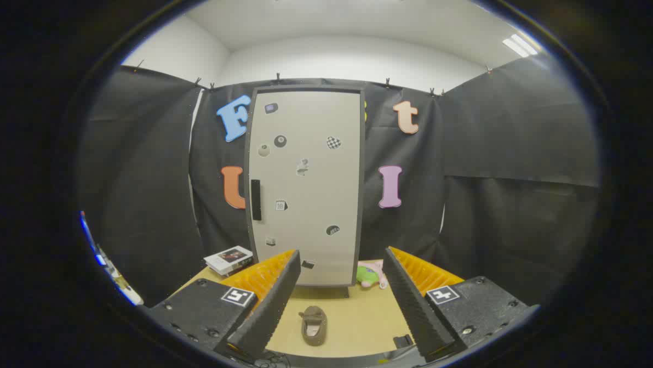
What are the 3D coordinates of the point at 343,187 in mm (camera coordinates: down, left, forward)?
(15, -55, 582)

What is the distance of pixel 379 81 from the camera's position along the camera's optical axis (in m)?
1.07

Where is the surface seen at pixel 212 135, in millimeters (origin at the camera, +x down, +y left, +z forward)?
(-395, 825, 1028)

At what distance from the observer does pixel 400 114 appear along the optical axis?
1.06 metres

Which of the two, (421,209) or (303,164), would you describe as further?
(421,209)

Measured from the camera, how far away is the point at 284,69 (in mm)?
1079

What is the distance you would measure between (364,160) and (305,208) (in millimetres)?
268

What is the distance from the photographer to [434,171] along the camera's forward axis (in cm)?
106.0

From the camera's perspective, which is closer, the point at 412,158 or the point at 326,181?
the point at 326,181

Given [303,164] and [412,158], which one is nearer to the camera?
[303,164]

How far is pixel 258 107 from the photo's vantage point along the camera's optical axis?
547mm

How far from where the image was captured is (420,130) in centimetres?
105.1

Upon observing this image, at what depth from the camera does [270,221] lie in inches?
23.14

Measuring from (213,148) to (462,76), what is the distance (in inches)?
92.87

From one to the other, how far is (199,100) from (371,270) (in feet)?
5.83

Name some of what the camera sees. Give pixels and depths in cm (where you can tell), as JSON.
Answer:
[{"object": "small brown shoe", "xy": [313, 326]}, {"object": "pink-and-green plush toy", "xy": [370, 273], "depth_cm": 74.0}, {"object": "tan tabletop", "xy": [357, 316]}, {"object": "shoe cabinet", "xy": [306, 185], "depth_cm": 57.9}, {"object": "dark handle", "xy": [256, 199], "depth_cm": 57.4}]

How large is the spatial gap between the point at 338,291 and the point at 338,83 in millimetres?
1456

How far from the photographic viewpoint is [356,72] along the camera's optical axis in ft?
3.52
